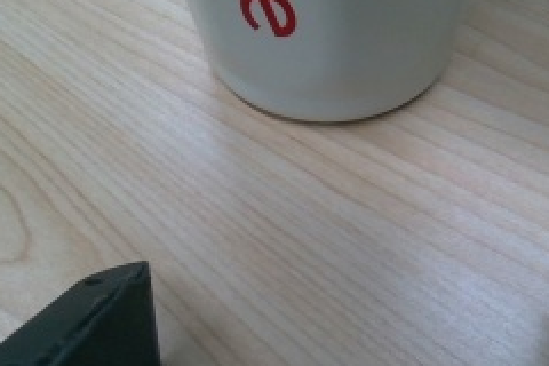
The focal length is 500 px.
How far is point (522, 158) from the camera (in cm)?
11.9
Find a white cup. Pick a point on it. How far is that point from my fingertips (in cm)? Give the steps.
Where the fingertips would meet: at (370, 273), depth ≈ 11.2 cm
White cup: at (330, 40), depth ≈ 9.9 cm
Ahead = object depth − fingertip depth = 9.9 − 11.2 = -1.3 cm
Right of the fingertips ≈ -0.9 cm
Down from the fingertips ≈ -4.7 cm
Distance = √(ahead² + right² + down²) = √((-1.3)² + (-0.9)² + (-4.7)²) = 5.0 cm
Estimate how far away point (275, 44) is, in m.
0.101
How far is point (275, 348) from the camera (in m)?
0.097
